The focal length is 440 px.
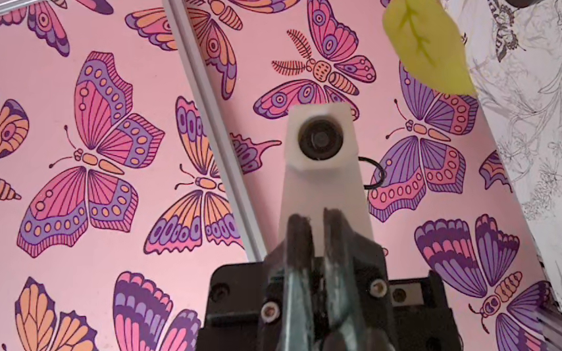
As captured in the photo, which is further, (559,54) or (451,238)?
(451,238)

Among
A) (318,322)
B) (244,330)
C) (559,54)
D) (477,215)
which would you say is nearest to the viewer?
(318,322)

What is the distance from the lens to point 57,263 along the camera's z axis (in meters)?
0.761

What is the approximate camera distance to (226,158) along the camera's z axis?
28.06 inches

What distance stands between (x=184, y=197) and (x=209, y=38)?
242 millimetres

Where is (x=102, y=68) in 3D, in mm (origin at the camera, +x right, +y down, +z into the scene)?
(-277, -164, 746)

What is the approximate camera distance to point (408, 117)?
28.39 inches

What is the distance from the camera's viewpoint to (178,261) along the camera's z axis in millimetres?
750

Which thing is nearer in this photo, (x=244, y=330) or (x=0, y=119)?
(x=244, y=330)

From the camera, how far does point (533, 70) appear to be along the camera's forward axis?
45.4 cm

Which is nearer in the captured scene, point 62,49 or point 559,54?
point 559,54

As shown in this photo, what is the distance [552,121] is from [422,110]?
274 millimetres

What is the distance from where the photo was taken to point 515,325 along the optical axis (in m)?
0.721

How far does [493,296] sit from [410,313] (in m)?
0.631

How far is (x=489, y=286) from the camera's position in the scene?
2.367 ft

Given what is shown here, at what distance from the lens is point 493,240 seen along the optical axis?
71.8 centimetres

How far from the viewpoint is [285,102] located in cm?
73.3

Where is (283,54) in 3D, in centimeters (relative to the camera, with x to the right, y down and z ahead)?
(0.8, -19.0, 73.0)

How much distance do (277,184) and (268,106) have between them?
0.120 metres

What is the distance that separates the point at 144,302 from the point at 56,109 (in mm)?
310

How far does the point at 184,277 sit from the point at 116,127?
243 millimetres

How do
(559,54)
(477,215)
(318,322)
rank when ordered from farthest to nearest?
(477,215), (559,54), (318,322)

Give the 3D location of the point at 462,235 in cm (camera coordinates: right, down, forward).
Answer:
(30.5, 9.3, 72.1)
